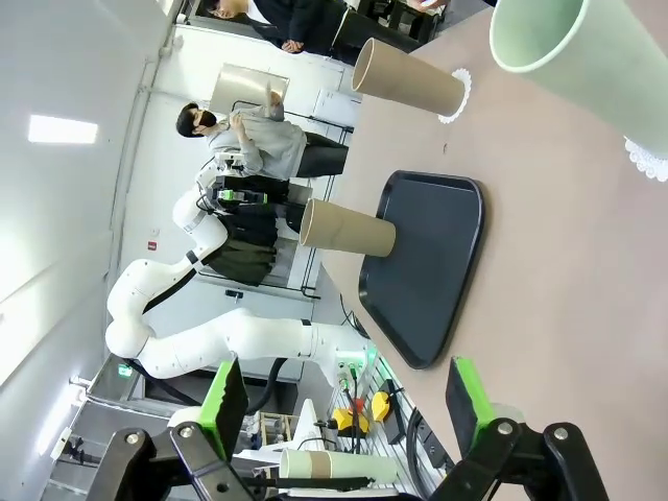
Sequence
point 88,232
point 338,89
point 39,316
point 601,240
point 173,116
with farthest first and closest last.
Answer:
point 338,89 > point 173,116 > point 88,232 > point 39,316 > point 601,240

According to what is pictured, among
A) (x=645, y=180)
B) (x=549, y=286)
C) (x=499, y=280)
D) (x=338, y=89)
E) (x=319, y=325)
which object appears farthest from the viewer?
(x=338, y=89)

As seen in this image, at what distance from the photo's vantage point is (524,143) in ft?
1.24

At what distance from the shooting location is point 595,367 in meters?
0.24

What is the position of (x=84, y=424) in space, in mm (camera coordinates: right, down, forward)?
(-2419, 1563, 2829)

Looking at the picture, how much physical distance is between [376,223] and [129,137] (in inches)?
150.60

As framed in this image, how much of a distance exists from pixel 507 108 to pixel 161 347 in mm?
924

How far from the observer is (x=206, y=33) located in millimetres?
3580

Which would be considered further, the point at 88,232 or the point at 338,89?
the point at 338,89

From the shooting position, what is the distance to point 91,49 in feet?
7.18

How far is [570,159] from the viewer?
1.007 feet

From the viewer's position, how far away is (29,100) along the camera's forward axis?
169.1cm

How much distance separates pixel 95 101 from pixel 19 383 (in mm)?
2402

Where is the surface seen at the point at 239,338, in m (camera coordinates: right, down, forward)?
(-0.240, 0.192, 0.906)

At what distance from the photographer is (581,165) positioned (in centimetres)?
29.2

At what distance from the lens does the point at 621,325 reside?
22.9 centimetres

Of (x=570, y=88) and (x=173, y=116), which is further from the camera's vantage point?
(x=173, y=116)

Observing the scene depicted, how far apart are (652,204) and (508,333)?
0.640 ft

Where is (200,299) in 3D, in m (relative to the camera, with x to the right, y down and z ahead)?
(-1.624, 0.455, 4.342)

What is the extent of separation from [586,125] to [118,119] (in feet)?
12.78

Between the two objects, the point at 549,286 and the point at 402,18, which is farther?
the point at 402,18

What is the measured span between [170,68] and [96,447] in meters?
3.94

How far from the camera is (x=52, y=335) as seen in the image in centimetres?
266.4
